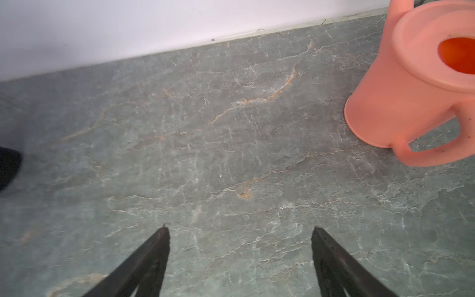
Query: Q: lateral offset of the can at <401, 90> from the end effector's fingertips.
Result: It comes to 157 mm to the right.
Query: how far is the can at <401, 90> in front of gripper along the direction its pointing
Result: Around 105 mm to go.
